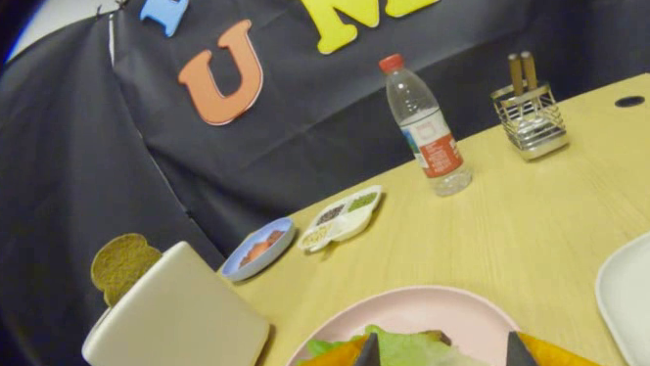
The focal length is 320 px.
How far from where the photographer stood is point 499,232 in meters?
0.28

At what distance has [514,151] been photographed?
428mm

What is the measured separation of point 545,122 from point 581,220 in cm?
19.5

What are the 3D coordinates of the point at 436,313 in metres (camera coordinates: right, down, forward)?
(0.081, 0.121, 0.221)

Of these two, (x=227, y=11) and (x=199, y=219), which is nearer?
(x=227, y=11)

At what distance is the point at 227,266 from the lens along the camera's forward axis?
2.280 ft

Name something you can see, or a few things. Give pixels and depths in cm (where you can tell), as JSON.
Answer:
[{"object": "cream toaster", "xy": [175, 331]}, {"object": "white divided dish", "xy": [344, 216], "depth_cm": 55.5}, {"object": "small blue dish", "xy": [258, 248]}, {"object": "water bottle", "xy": [427, 126]}, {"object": "pink plate", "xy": [441, 310], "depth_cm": 21.8}]

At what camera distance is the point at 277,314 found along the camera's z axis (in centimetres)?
41.8

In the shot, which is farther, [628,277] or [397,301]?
[397,301]

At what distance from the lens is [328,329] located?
0.898 feet

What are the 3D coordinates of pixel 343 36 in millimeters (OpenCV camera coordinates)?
(11, -434, 751)

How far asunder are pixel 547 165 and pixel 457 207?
0.14m

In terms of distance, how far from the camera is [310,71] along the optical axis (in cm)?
81.3

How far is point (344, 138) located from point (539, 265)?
68.7 cm

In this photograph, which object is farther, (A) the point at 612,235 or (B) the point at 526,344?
(A) the point at 612,235

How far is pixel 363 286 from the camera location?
0.35m

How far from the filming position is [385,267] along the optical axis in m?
0.36

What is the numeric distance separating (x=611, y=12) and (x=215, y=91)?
115.2cm
